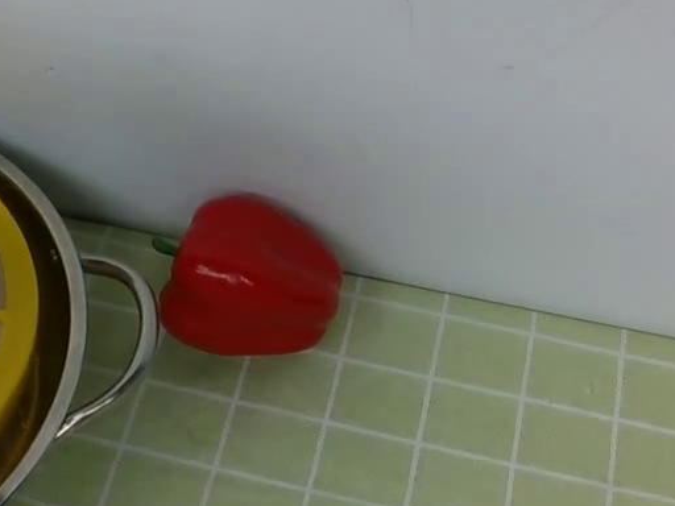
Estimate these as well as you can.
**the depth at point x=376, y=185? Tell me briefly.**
23.7 inches.

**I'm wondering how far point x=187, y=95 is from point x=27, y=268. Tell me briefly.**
The distance is about 4.5 inches.

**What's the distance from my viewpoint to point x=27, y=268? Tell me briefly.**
Estimated at 21.4 inches.

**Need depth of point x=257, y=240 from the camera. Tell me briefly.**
Roughly 23.2 inches.

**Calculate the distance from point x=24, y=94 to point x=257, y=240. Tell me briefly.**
Approximately 5.5 inches.

